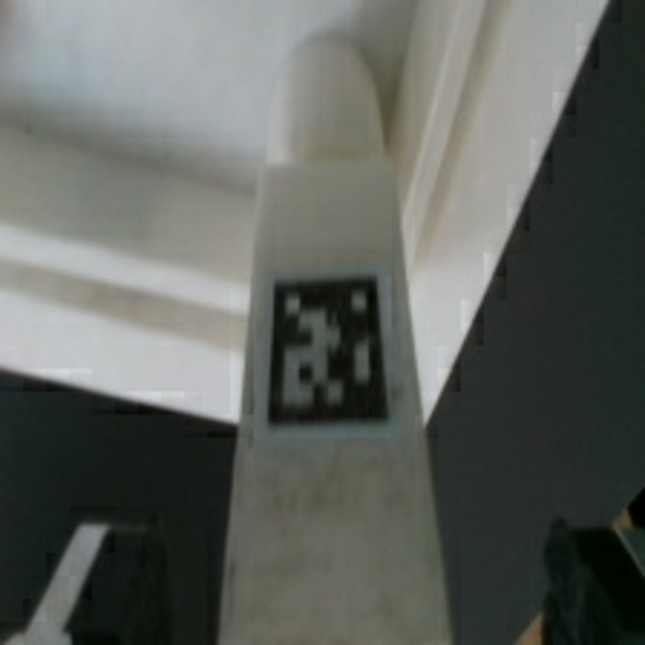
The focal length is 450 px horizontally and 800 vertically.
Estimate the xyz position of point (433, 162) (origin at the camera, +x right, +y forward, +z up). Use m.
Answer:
(0.027, 0.116, 0.022)

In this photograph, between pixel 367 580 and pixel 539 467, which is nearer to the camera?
pixel 367 580

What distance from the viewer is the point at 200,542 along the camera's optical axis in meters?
0.236

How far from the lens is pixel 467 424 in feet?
0.675

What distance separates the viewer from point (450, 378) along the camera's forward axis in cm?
19.3

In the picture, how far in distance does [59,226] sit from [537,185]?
148 mm

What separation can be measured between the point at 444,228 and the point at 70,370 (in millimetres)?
115

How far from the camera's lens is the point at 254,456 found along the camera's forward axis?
7.4cm

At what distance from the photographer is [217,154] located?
0.143 metres

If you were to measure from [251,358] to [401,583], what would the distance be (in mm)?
34

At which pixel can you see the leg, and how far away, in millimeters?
(326, 346), 83 millimeters

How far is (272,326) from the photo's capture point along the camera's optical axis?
0.085 meters

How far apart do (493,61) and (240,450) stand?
0.075 metres

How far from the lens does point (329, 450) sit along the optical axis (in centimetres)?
7.4

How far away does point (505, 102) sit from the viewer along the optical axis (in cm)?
10.9

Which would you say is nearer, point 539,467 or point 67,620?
point 67,620

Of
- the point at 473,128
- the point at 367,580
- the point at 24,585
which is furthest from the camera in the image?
the point at 24,585

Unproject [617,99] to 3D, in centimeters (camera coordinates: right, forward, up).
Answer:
(9.1, 14.3, 3.8)
